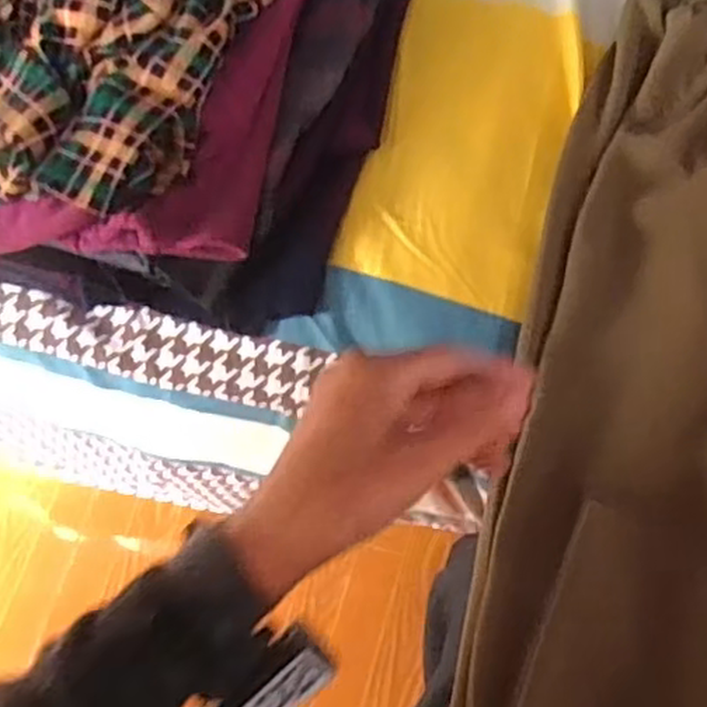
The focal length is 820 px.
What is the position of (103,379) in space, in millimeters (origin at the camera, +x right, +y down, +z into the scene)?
(-174, 22, 620)

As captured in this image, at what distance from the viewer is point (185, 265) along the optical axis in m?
0.551

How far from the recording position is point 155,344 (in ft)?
1.963

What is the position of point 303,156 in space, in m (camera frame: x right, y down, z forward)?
(-0.027, -0.125, 0.554)

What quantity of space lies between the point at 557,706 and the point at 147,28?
0.468 m

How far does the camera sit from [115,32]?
543 millimetres

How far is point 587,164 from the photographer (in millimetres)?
550

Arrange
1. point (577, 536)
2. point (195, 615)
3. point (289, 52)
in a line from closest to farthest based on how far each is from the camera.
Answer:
point (195, 615), point (577, 536), point (289, 52)

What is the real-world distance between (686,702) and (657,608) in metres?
0.052

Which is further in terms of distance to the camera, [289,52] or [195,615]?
[289,52]

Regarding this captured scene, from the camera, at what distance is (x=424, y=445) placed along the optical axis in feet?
1.188

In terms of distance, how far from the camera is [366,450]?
1.156ft

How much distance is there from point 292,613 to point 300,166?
62.0 cm

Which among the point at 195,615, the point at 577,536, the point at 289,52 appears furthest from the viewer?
the point at 289,52

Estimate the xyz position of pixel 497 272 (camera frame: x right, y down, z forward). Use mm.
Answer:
(99, -52, 544)

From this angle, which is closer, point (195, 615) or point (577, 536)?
point (195, 615)

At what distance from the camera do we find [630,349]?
0.505 meters

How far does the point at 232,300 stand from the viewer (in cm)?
55.8

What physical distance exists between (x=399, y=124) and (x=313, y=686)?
1.247 ft

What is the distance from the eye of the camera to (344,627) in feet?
3.261

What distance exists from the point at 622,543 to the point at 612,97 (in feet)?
1.010

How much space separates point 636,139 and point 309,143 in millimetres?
220
